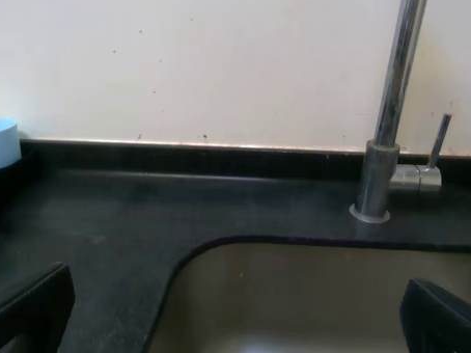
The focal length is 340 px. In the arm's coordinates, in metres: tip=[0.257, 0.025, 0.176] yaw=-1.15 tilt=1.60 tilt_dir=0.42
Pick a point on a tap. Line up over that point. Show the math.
Tap: pixel (394, 114)
Where the gripper would land: below the picture
Gap right in the picture ≈ 0.164 m
Gap up in the picture ≈ 0.291 m
Picture right, in the arm's axes = (cos(yaw), sin(yaw)) = (cos(-1.15), sin(-1.15)) = (0.408, -0.913)
Picture up, in the arm's axes = (-sin(yaw), cos(yaw)) = (0.913, 0.408)
Move = gap right * picture right + gap up * picture up = 0.164 * (0.408, -0.913) + 0.291 * (0.913, 0.408) = (0.333, -0.031) m
Goal = tip + move = (0.257, 0.025) + (0.333, -0.031) = (0.590, -0.006) m
Length of the move = sqrt(0.333^2 + (-0.031)^2) = 0.334 m
Already lined up (within 0.02 m)? 0.334 >= 0.02, so no
